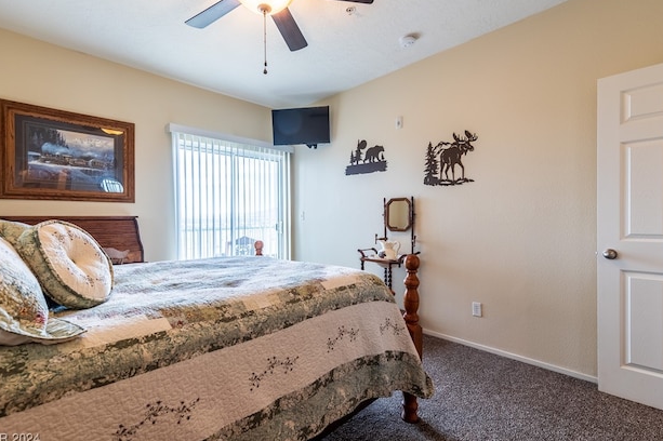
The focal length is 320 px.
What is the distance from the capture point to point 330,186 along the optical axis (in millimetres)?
4068

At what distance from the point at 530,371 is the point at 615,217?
123 cm

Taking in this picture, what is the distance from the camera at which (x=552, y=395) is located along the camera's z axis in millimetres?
2075

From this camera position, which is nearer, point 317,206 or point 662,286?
point 662,286

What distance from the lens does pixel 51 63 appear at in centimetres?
271

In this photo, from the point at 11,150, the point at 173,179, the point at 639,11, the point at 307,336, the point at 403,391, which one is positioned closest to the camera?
the point at 307,336

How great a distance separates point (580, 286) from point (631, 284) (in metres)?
0.32

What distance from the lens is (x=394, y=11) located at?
2.38 m

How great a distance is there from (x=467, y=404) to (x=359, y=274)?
1.11m

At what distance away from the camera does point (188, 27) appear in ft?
8.32

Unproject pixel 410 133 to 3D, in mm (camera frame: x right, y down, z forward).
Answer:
(803, -889, 3277)

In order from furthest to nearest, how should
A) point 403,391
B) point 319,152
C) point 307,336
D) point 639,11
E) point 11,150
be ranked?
point 319,152
point 11,150
point 639,11
point 403,391
point 307,336

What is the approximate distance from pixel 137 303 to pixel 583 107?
115 inches

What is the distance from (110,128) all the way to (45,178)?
706 mm

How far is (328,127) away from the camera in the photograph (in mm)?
3971

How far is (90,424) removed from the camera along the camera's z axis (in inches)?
29.5

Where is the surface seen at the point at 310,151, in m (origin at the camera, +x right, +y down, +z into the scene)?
(-0.28, -0.93, 4.33)

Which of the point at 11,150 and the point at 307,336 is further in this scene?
the point at 11,150

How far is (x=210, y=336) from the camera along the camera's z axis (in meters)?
1.01

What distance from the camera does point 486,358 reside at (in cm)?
262

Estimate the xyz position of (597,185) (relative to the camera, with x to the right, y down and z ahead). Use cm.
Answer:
(175, -23, 213)

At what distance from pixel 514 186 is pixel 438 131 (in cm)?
86

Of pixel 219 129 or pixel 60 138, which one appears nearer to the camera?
pixel 60 138
